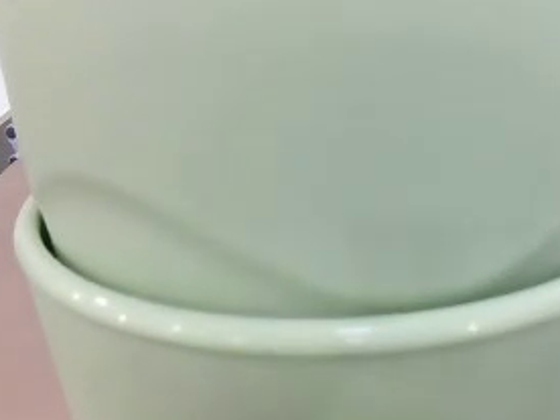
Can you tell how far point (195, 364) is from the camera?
About 6.4 cm.
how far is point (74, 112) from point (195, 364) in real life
I get 2.5 cm.
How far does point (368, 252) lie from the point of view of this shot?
It's 6.1 cm away.
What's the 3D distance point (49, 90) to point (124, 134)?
About 0.9 cm, straight-line.
